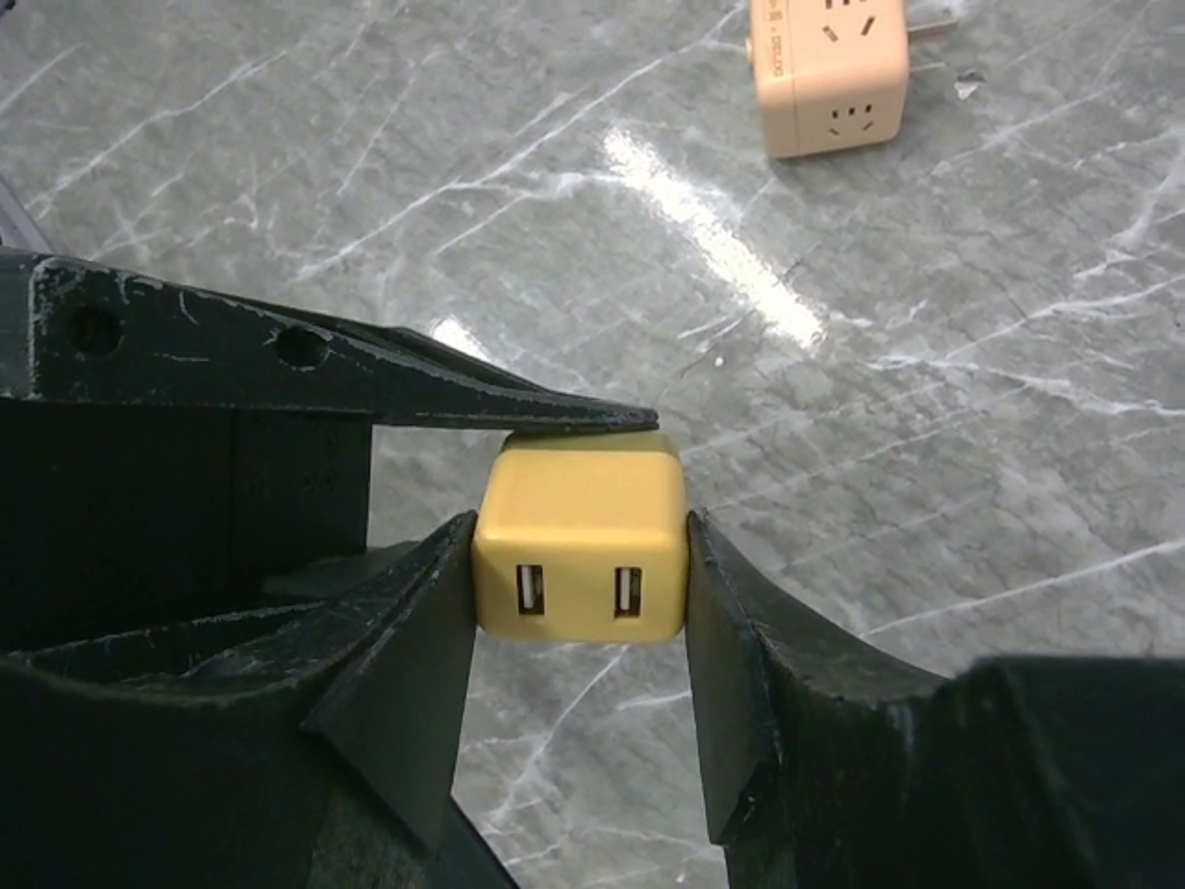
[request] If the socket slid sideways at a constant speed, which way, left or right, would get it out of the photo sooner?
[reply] right
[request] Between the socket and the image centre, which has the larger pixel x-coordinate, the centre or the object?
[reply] the object
